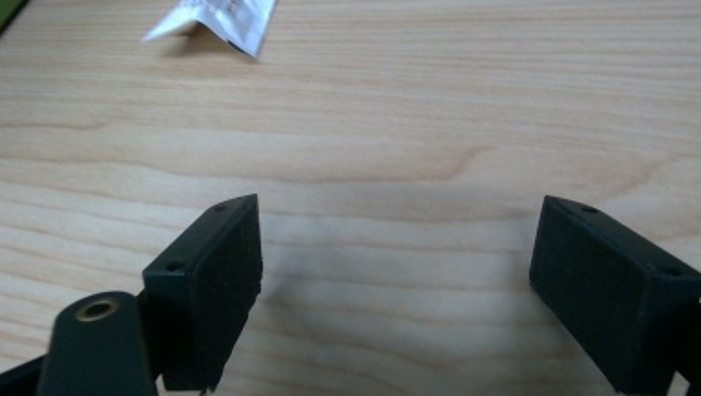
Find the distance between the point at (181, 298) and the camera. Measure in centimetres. It's about 6.3 centimetres away.
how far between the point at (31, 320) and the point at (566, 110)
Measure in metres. I'd say 0.174 metres.
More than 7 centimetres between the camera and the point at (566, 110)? Yes
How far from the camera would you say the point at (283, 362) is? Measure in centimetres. Roughly 9.9 centimetres from the viewpoint.
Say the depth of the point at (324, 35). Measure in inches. It's 6.3 inches away.
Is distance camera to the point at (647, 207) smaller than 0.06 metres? No
